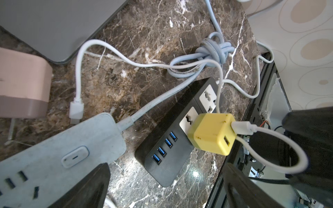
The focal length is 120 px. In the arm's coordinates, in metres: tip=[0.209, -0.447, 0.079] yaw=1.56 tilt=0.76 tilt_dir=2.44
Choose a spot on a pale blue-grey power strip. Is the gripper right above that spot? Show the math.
Pale blue-grey power strip: pixel (54, 156)
Where the gripper would land: (147, 156)
Error right in the picture ~ -0.076 m
Error up in the picture ~ 0.012 m
Picture right, in the arm's axes = (cos(yaw), sin(yaw)) = (cos(1.56), sin(1.56)) = (0.011, 1.000)
Picture up, in the arm's axes = (-sin(yaw), cos(yaw)) = (-1.000, 0.011)
Move = error right * picture right + error up * picture up = -0.076 * (0.011, 1.000) + 0.012 * (-1.000, 0.011) = (-0.013, -0.076) m
New position = tip + move = (0.209, -0.447) + (-0.013, -0.076) = (0.196, -0.523) m
Length of the move = sqrt((-0.013)**2 + (-0.076)**2) = 0.077 m
Lined up (within 0.02 m)? 0.077 >= 0.02, so no
